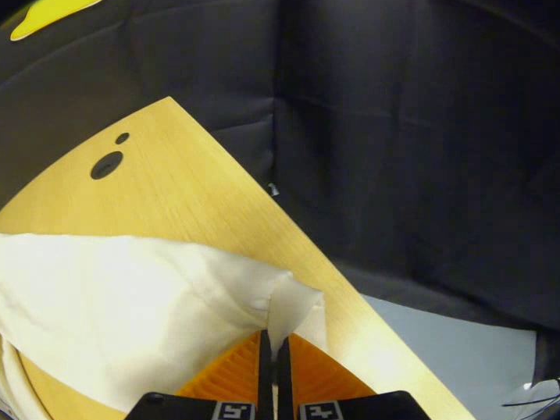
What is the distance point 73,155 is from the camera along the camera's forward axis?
1.029 feet

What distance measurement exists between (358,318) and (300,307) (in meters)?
0.04

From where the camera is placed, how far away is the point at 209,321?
0.15 m

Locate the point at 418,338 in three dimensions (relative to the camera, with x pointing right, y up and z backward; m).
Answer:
(0.435, -0.434, -0.587)

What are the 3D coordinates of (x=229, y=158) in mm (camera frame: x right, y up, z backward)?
(-52, 61, -251)

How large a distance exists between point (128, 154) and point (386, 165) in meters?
0.44

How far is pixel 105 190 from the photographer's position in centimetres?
24.8

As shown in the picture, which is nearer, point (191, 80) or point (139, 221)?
point (139, 221)

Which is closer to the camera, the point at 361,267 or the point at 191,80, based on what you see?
the point at 191,80

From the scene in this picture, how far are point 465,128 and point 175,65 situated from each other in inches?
19.48

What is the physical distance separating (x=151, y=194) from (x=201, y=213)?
6.9 centimetres

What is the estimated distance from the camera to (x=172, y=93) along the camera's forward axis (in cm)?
39.4

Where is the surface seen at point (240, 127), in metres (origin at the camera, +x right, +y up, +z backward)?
(-0.090, 0.222, -0.557)

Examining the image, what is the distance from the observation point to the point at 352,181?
526 mm

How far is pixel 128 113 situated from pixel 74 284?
35.6cm

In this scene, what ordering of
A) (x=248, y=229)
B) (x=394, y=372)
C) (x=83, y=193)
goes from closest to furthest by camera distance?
(x=394, y=372) < (x=248, y=229) < (x=83, y=193)

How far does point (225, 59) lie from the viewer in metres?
0.39

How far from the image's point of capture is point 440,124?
0.32 metres

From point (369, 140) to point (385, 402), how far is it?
457 mm

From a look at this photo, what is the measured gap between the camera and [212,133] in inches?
20.90

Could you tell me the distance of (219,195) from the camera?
0.22 metres

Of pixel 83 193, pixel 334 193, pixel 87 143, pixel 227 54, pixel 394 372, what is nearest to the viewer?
pixel 394 372

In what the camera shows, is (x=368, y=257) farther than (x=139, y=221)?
Yes
